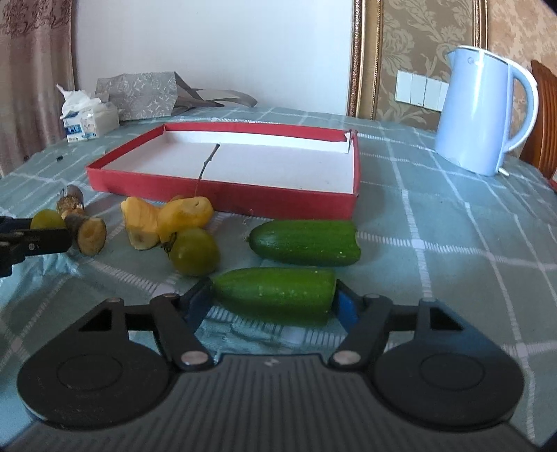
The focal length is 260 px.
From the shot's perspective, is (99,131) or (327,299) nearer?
(327,299)

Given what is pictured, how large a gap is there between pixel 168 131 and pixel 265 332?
1.276 ft

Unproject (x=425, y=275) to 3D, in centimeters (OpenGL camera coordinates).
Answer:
(12.1, -4.3, -17.3)

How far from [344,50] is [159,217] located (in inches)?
29.35

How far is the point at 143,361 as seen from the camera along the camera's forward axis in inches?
1.98

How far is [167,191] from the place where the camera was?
240mm

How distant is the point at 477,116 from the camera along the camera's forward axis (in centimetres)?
32.1

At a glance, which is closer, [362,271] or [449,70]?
[362,271]

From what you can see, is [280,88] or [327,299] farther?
[280,88]

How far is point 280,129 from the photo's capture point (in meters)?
0.368

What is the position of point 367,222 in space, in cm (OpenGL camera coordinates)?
(9.0, -0.2, -23.0)

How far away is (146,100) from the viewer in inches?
21.96

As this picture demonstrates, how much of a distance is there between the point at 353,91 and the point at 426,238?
55.5cm

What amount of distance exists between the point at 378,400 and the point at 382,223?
20.9cm

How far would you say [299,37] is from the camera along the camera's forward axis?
2.122 ft

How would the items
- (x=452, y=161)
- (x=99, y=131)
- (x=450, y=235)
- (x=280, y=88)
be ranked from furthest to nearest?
(x=280, y=88), (x=99, y=131), (x=452, y=161), (x=450, y=235)

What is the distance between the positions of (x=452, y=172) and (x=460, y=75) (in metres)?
0.194

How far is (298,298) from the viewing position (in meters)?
0.118

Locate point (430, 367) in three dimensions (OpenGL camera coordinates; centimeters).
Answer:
(3.8, -3.5, -4.6)

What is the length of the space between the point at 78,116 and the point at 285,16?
65.4 centimetres

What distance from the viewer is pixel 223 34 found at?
2.258 ft

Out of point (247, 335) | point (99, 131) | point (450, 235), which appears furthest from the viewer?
point (99, 131)

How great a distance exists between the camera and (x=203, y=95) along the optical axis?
2.134 feet
